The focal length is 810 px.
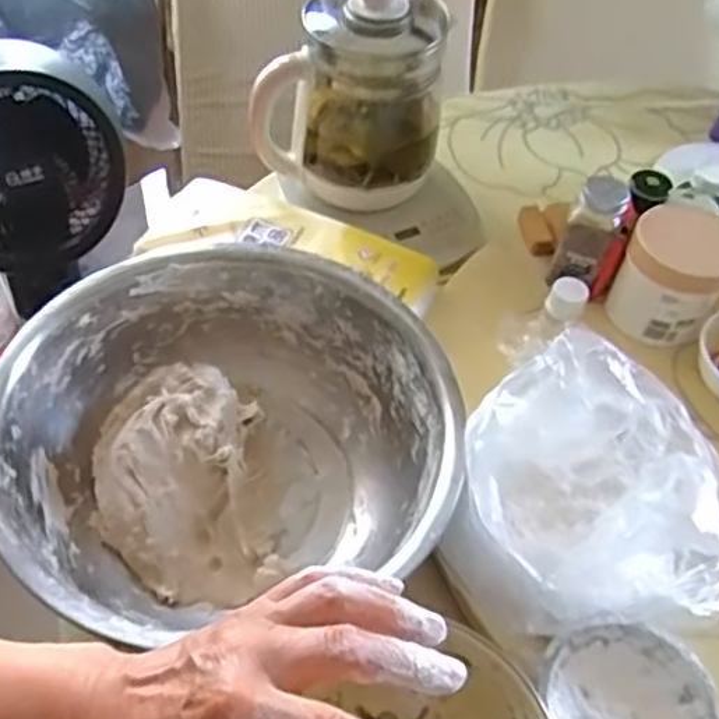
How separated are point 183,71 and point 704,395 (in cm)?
89.0

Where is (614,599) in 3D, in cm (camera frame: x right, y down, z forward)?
(16.6, 15.8, 54.3)

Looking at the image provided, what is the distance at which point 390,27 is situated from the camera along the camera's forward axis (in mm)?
808

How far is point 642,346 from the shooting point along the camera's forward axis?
0.841 metres

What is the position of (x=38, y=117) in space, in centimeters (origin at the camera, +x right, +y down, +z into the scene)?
(-35.9, -27.0, 87.7)

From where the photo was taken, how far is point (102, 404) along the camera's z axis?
745 millimetres

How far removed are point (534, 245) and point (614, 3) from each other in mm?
807

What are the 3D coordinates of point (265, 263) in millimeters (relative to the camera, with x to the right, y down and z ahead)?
(-89, -91, 757)

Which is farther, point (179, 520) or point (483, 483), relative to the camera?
point (179, 520)

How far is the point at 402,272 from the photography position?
81.8 centimetres

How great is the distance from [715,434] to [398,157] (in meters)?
0.417

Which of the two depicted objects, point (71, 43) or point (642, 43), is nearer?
point (71, 43)

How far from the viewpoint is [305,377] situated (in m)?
0.794

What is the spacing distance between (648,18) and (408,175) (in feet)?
2.760

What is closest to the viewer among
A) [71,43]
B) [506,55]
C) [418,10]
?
[418,10]

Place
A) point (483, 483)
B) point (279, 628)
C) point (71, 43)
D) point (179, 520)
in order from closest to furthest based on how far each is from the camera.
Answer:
1. point (279, 628)
2. point (483, 483)
3. point (179, 520)
4. point (71, 43)

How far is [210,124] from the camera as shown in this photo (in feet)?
4.199

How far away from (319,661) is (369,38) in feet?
2.204

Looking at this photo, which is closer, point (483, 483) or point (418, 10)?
point (483, 483)

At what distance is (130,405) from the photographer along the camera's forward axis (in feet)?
2.342

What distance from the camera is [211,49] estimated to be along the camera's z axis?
48.56 inches

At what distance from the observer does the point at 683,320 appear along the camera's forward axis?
0.800 metres

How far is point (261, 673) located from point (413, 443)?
419 millimetres
